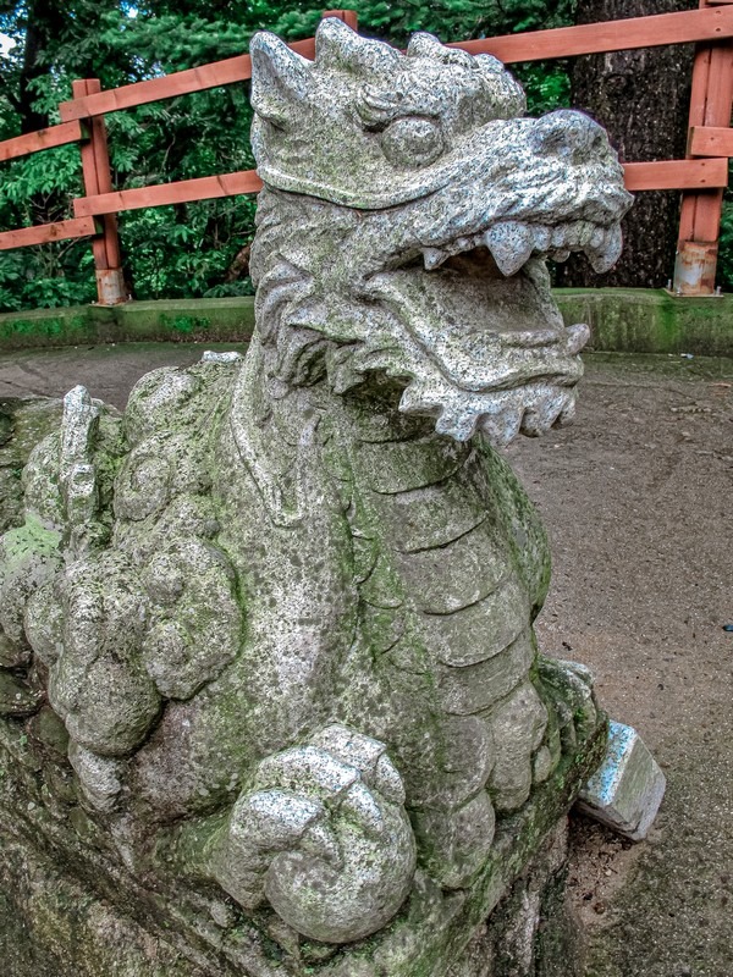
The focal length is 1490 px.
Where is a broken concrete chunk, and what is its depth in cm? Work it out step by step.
Location: (624, 785)
Endpoints: (622, 833), (628, 726)
Apparent size = sqrt((628 - 622)^2 + (833 - 726)^2) = 107 px
Physical size: about 16.7 cm
Depth = focal length * physical size / apparent size = 1490 * 16.7 / 107 = 232.6 cm
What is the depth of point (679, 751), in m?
2.56
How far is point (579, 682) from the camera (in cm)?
220.3
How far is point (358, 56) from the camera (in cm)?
173.0
